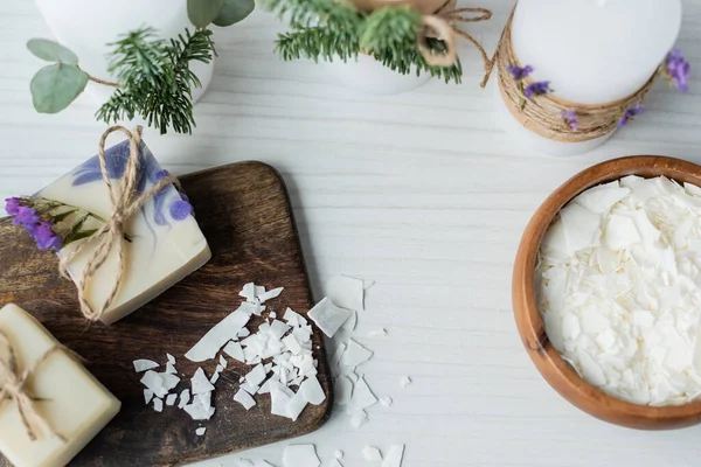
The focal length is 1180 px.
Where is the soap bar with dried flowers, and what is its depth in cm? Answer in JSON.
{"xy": [144, 231], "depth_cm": 57.7}
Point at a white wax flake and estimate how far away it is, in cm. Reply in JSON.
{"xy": [217, 336], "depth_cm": 59.1}
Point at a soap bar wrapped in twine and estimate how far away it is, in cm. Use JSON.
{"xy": [115, 222], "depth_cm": 56.7}
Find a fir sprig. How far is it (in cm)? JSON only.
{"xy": [157, 78], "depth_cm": 57.2}
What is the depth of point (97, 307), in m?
0.57
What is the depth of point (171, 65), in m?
0.57
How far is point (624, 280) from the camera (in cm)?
57.5
